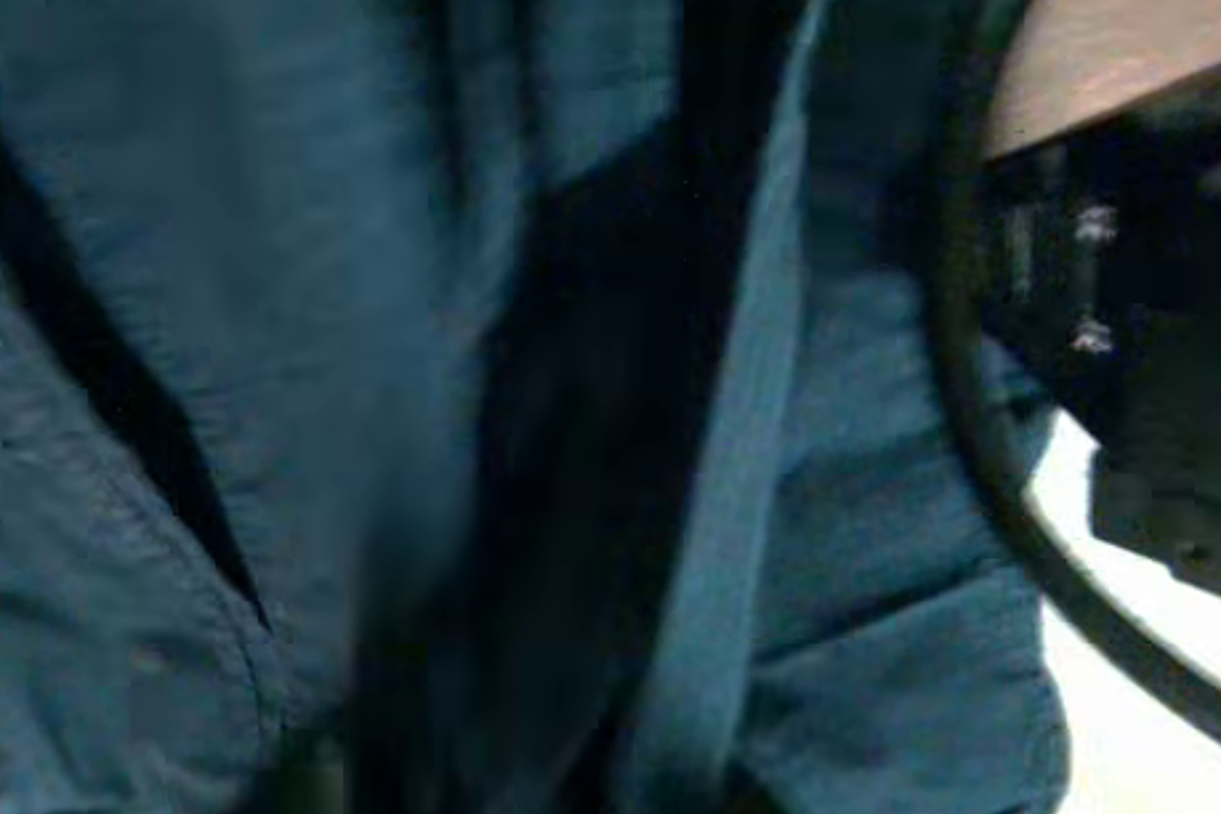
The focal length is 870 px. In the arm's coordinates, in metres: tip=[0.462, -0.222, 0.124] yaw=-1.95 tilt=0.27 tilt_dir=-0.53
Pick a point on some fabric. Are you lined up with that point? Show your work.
Fabric: at (179, 238)
Where the gripper would land: (495, 488)
Gap right in the image ≈ -0.074 m
Gap up in the image ≈ 0.059 m
Image right, in the arm's axes = (cos(yaw), sin(yaw)) = (cos(-1.95), sin(-1.95)) = (-0.370, -0.929)
Image up, in the arm's axes = (-sin(yaw), cos(yaw)) = (0.929, -0.370)
Move = gap right · image right + gap up · image up = -0.074 · (-0.370, -0.929) + 0.059 · (0.929, -0.370) = (0.082, 0.047) m
Goal = tip + move = (0.462, -0.222) + (0.082, 0.047) = (0.544, -0.175) m
Length of the move = √(0.082² + 0.047²) = 0.095 m
Lined up (within 0.02 m)? 0.095 ≥ 0.02, so no
